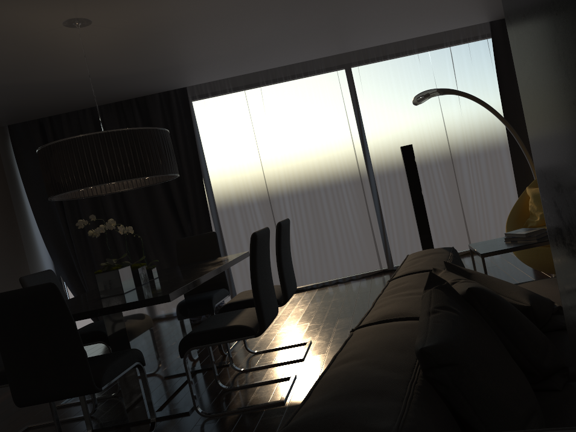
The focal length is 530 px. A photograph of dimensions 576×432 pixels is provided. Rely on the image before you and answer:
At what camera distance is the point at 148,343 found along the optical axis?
3.44m

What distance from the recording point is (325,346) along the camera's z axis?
3853 mm

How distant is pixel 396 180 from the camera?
609 cm

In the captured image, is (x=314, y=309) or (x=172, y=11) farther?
(x=314, y=309)

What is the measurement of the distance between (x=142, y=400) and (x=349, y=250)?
3.42 meters

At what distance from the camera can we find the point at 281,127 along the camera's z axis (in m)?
6.23

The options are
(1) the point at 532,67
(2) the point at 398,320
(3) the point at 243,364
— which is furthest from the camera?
(3) the point at 243,364

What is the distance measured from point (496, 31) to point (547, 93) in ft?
20.2

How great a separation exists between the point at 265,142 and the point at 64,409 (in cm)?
347

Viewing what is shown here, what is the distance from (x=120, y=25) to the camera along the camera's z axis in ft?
12.4

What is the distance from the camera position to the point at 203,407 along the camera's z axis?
3.24 metres

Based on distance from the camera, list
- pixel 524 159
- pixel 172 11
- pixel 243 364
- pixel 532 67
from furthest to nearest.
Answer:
1. pixel 524 159
2. pixel 243 364
3. pixel 172 11
4. pixel 532 67

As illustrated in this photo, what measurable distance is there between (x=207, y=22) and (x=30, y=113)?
2.67m

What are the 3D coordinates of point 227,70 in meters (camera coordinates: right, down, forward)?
(-0.60, -1.47, 5.49)

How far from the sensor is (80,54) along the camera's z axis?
4222mm

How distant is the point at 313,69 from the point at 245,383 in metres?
3.91

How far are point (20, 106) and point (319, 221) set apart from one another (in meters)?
3.21

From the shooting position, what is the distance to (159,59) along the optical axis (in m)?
4.69

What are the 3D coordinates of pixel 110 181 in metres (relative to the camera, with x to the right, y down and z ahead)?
(-1.03, -0.20, 3.25)

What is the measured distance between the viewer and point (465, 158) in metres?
6.00

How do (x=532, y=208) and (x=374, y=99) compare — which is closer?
(x=532, y=208)

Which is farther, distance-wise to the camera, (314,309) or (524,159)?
(524,159)

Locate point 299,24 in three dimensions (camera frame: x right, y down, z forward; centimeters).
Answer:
(10, -159, 443)
